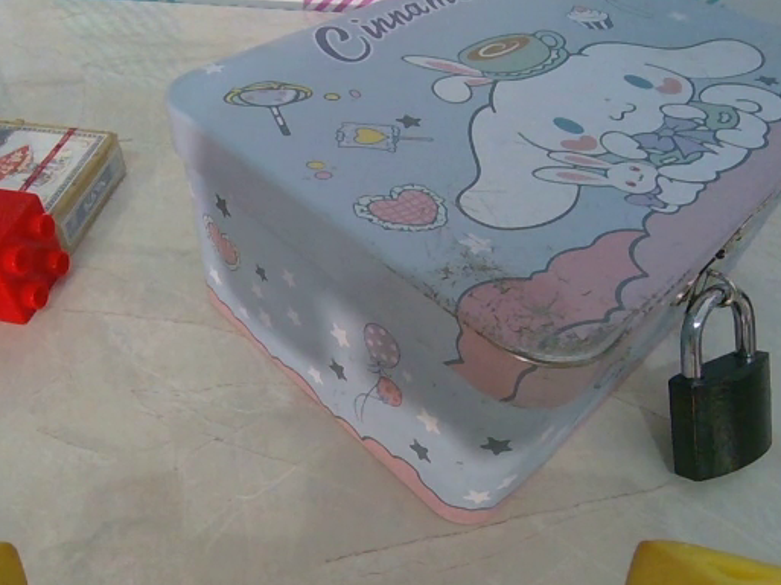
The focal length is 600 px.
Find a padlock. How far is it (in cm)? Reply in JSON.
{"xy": [722, 395], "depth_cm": 15.7}
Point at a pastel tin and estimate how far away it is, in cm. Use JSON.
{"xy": [466, 192], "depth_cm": 13.0}
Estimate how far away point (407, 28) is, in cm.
17.9
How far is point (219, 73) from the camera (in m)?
0.159
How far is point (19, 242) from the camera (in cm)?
19.1
